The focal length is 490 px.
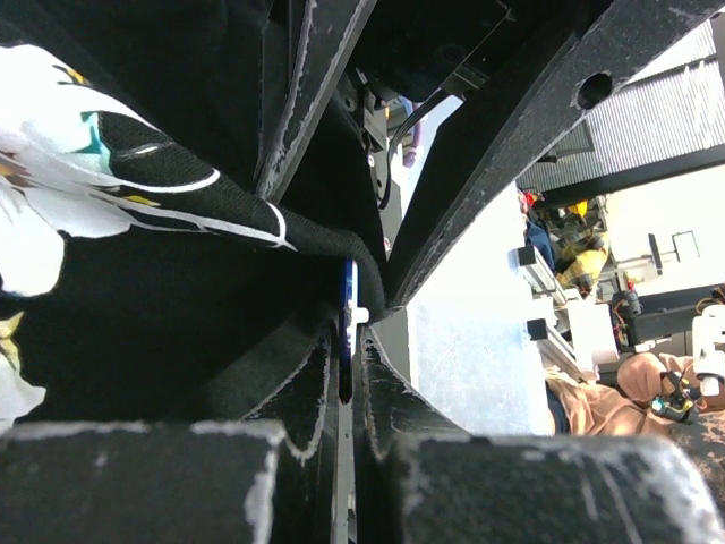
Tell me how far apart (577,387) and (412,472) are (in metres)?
1.09

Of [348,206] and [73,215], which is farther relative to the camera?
[348,206]

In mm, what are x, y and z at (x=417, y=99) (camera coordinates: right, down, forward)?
(20, -62, 178)

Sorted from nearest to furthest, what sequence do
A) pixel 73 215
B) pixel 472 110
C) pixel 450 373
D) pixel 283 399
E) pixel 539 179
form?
1. pixel 283 399
2. pixel 73 215
3. pixel 472 110
4. pixel 450 373
5. pixel 539 179

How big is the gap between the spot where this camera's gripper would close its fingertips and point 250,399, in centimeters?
3.6

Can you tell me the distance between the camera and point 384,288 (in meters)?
0.15

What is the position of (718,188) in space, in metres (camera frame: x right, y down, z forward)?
(3.315, -0.775, 4.578)

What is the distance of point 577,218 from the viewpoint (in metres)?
4.74

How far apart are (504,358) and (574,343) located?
416 mm

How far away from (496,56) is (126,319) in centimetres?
13.5

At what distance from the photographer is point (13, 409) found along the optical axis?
0.11m

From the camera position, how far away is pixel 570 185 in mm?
4082

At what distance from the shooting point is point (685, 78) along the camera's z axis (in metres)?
3.69

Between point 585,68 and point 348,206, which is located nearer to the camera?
point 585,68

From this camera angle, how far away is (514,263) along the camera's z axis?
714 mm

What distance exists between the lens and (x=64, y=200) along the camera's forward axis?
107 mm

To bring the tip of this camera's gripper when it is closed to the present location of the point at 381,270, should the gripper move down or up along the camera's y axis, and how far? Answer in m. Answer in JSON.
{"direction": "up", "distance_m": 0.020}

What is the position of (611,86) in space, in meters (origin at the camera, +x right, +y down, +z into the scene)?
(0.061, -0.046, 0.121)

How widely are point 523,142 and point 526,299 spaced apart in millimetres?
639

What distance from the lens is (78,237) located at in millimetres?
113

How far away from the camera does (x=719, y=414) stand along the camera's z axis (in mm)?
934

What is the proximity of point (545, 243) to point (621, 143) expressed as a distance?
3.09 metres

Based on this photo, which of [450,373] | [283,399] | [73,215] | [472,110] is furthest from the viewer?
[450,373]

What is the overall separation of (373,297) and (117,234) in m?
0.07

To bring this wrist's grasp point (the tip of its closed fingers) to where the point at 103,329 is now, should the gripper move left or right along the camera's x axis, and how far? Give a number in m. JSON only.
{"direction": "left", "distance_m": 0.061}

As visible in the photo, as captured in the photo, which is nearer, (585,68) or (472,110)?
(585,68)

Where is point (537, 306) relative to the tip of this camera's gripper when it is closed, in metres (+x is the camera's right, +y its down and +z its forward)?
(0.284, 0.036, 0.638)
